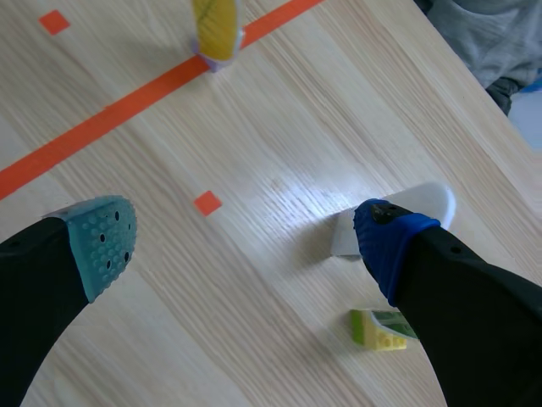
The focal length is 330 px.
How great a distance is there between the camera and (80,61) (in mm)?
304

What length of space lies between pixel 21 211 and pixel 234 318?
0.656ft

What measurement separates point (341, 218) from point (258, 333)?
0.462 ft

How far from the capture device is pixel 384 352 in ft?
1.113

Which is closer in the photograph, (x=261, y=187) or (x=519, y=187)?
(x=261, y=187)

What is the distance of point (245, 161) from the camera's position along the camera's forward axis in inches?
13.15

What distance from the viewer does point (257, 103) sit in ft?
1.147

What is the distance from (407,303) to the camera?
0.317ft

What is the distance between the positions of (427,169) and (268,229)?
0.704ft

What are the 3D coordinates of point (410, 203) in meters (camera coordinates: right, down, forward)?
(0.099, 0.002, 0.242)

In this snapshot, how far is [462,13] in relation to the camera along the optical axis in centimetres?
48.5

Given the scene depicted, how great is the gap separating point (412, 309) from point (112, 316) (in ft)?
0.851

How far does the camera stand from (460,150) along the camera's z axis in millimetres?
420

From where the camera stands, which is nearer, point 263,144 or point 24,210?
point 24,210

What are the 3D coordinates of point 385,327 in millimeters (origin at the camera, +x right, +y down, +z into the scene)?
(99, 113, 296)

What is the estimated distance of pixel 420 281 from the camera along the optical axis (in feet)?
0.295

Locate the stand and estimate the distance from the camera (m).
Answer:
(383, 328), 0.298 m

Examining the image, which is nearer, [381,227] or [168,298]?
[381,227]
